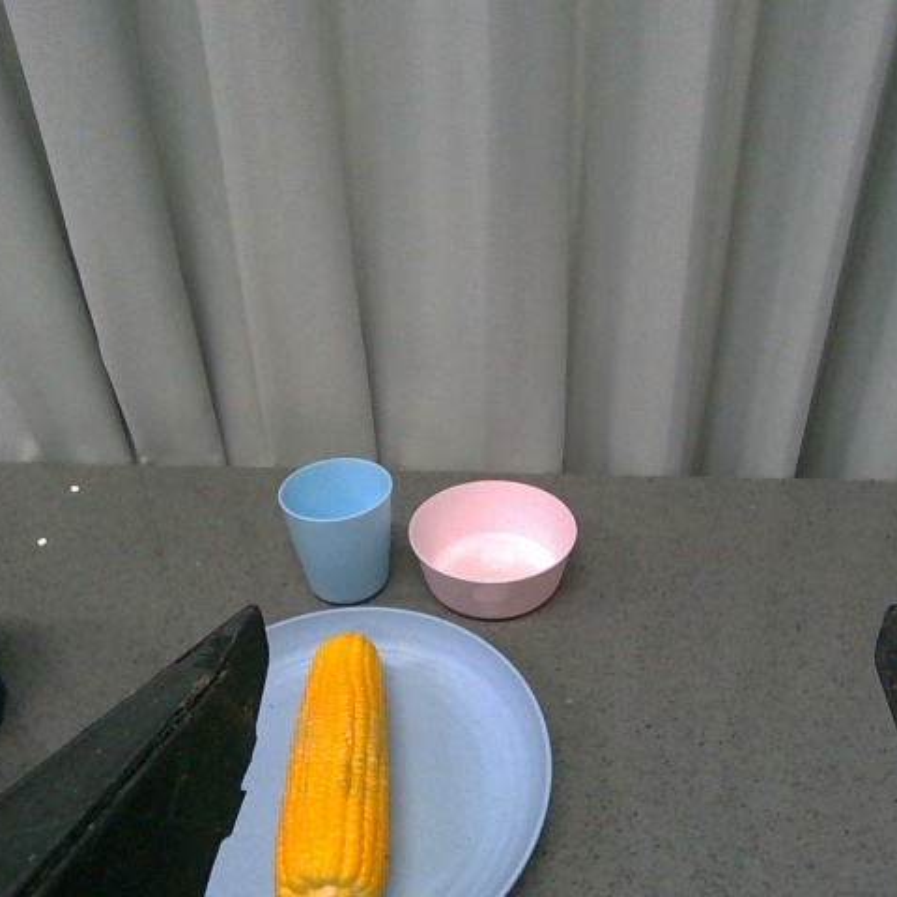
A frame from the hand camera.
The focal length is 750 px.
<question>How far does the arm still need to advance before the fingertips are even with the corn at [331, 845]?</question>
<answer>11.5 centimeters</answer>
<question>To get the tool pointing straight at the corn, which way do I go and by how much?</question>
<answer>Left 7.9 centimeters / down 23.4 centimeters</answer>
